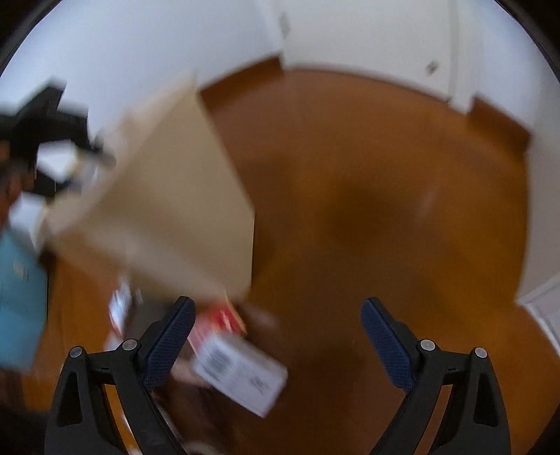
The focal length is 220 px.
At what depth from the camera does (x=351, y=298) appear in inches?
10.48

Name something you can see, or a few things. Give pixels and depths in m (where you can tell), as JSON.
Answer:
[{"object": "wooden floor", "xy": [368, 196], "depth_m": 0.335}, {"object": "barcode", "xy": [238, 371]}]

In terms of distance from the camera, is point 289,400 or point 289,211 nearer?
point 289,400

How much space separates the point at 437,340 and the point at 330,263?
0.199 m

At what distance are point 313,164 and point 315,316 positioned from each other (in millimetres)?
282

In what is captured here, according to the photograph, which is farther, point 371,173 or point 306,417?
point 371,173

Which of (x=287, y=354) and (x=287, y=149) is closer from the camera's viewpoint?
(x=287, y=354)

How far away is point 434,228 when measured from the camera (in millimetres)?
278

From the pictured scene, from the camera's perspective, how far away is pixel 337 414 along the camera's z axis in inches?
7.56

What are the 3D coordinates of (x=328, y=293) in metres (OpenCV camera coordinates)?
(0.076, 0.076, 0.279)

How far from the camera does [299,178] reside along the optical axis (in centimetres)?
39.0

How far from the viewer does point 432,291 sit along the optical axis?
0.235m

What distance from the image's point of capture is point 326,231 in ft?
1.058

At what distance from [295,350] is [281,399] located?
7.1cm

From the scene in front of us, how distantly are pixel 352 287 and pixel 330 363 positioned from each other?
0.107 m

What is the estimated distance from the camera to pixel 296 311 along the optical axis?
0.276 metres

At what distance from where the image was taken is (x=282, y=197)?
376 mm

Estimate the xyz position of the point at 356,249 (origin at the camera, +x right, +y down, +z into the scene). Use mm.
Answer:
(122, 19, 296)
